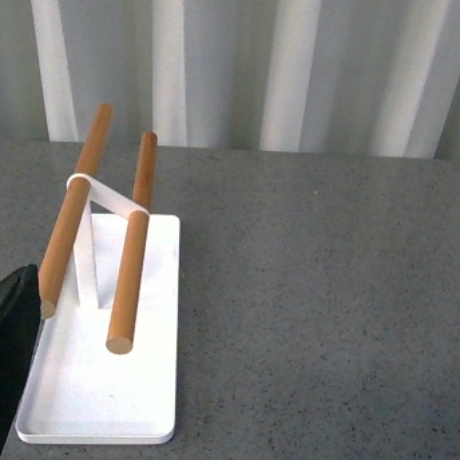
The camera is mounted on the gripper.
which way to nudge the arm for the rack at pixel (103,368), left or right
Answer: left
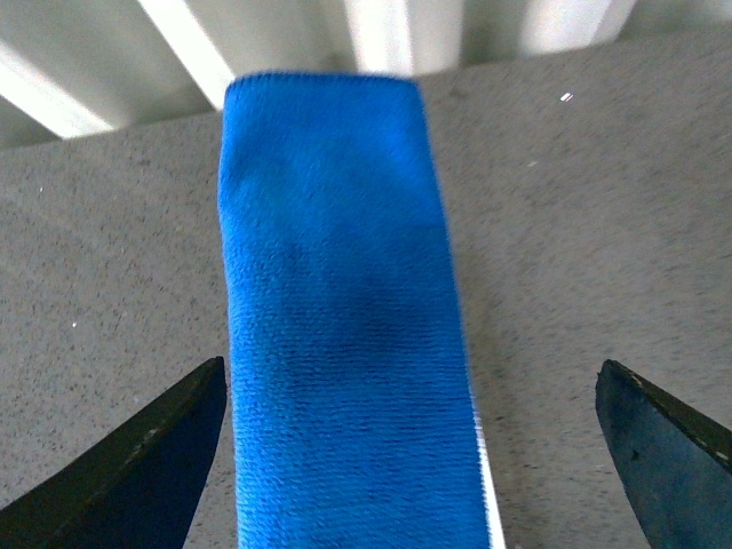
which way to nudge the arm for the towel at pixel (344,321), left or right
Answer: left
